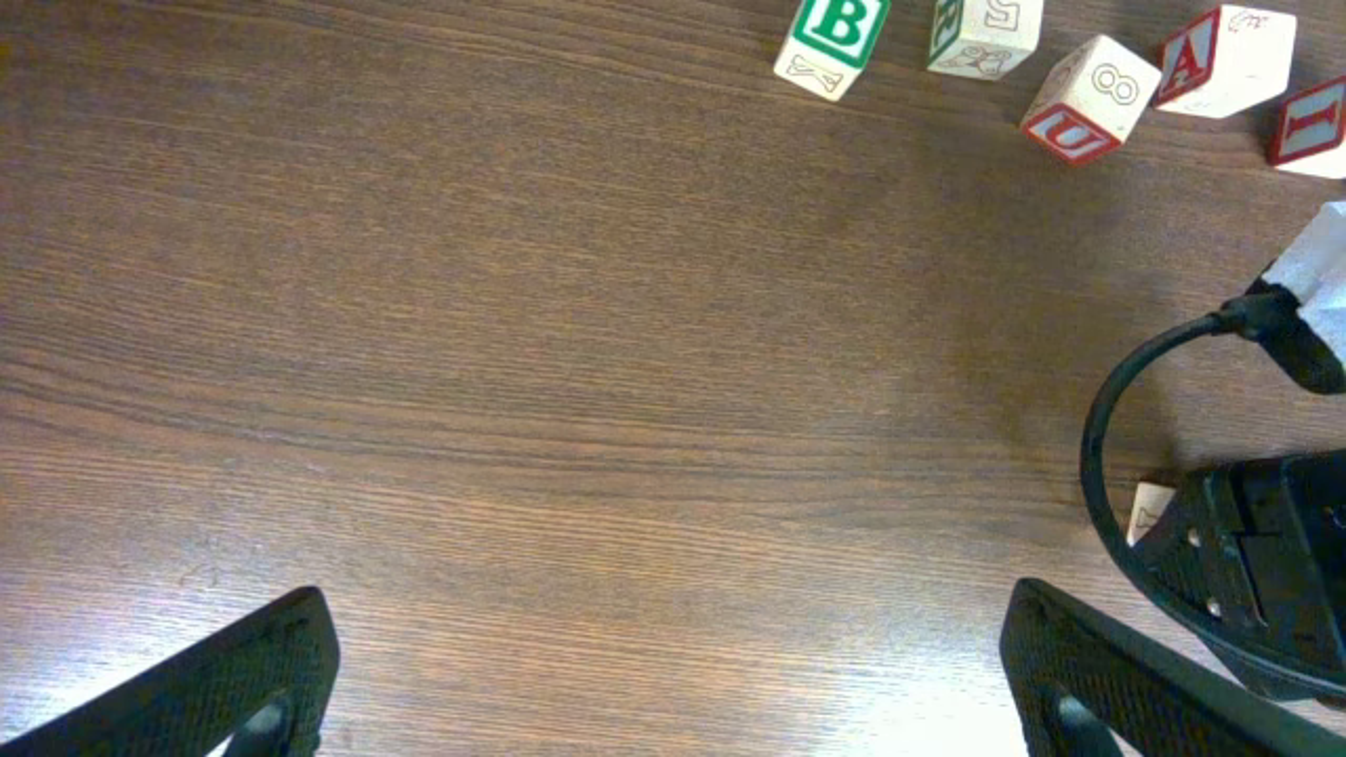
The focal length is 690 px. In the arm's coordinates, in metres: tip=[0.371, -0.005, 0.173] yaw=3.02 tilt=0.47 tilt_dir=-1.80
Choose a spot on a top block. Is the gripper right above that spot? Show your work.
Top block: pixel (1227, 55)
Going straight down, the gripper lands at: (648, 467)
Gap right in the picture ~ 0.219 m
Gap up in the picture ~ 0.162 m
Picture right, in the arm's axes = (cos(yaw), sin(yaw)) = (cos(3.02), sin(3.02)) = (-0.993, 0.121)
Picture up, in the arm's axes = (-sin(yaw), cos(yaw)) = (-0.121, -0.993)
Move = gap right * picture right + gap up * picture up = 0.219 * (-0.993, 0.121) + 0.162 * (-0.121, -0.993) = (-0.237, -0.134) m
Goal = tip + move = (0.371, -0.005) + (-0.237, -0.134) = (0.134, -0.139) m
Length of the move = sqrt((-0.237)**2 + (-0.134)**2) = 0.272 m
Lined up (within 0.02 m)? 0.272 >= 0.02, so no
